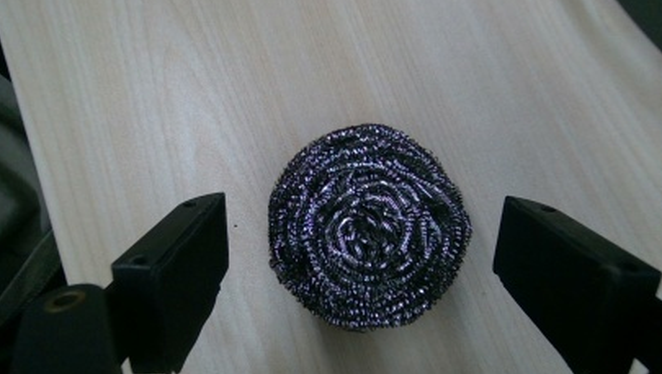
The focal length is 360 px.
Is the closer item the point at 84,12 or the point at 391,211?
the point at 391,211

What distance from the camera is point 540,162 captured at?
0.435ft

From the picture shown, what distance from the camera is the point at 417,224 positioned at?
0.313ft

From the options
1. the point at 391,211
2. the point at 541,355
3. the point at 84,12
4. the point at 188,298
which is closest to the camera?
the point at 188,298

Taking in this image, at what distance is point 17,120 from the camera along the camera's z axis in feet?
0.788

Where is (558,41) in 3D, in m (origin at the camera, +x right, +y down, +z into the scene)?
(0.087, -0.056, 0.136)

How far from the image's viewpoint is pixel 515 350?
127 mm

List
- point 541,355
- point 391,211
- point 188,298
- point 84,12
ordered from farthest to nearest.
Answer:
point 84,12
point 541,355
point 391,211
point 188,298

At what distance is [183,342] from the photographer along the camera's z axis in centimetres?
7.2

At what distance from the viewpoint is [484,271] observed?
0.130 meters

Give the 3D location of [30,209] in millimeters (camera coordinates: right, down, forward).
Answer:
(-206, 16, 238)

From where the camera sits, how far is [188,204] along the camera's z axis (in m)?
0.089

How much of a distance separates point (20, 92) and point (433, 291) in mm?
180

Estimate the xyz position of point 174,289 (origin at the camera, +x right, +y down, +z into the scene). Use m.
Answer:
(-0.030, 0.020, 0.068)

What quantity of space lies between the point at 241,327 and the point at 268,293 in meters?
0.017

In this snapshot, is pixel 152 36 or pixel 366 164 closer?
pixel 366 164

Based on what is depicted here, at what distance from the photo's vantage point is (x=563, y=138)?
0.435ft

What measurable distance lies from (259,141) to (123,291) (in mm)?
85

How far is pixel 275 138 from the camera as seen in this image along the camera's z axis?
139 mm

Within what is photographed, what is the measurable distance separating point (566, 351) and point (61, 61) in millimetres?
198

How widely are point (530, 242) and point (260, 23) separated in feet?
0.409

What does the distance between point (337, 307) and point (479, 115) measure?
90 mm
